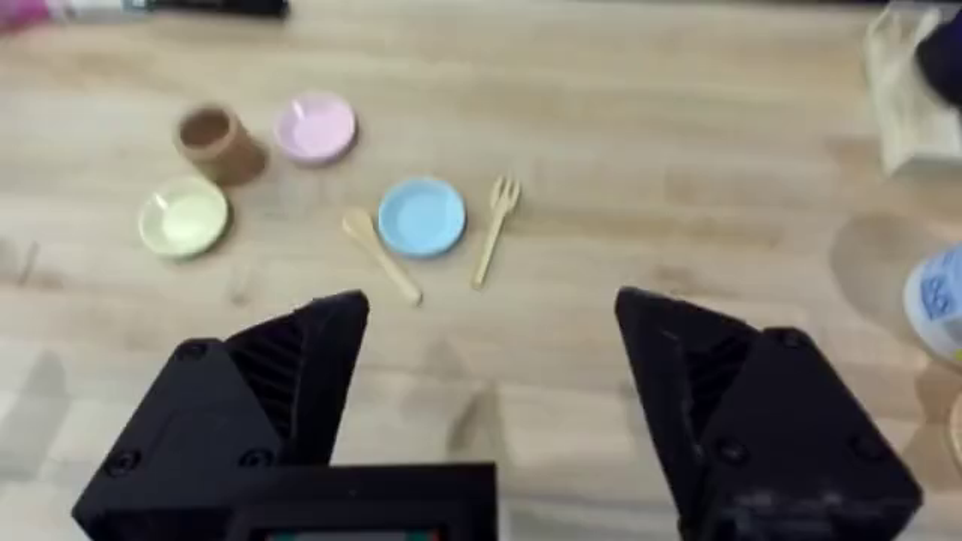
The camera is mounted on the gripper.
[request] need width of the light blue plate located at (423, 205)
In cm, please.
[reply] Roughly 7.9 centimeters
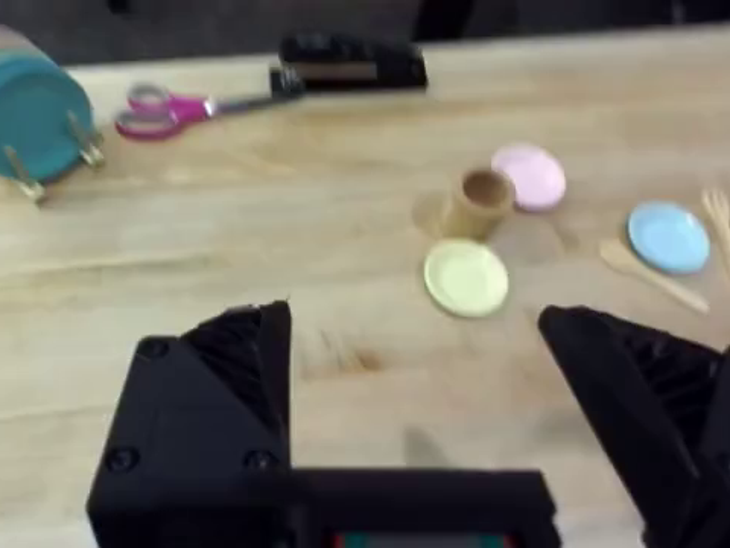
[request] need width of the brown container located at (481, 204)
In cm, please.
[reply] Roughly 5.3 centimeters
